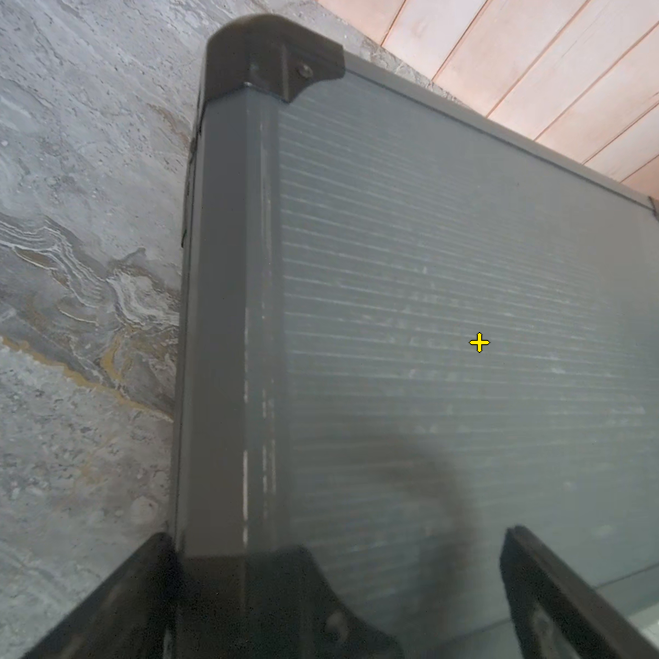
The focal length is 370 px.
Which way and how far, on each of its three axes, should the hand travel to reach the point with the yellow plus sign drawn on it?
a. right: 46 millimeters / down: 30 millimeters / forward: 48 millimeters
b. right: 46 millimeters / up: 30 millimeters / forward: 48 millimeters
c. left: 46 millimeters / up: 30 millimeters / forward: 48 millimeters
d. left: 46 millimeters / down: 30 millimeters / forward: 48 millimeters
b.

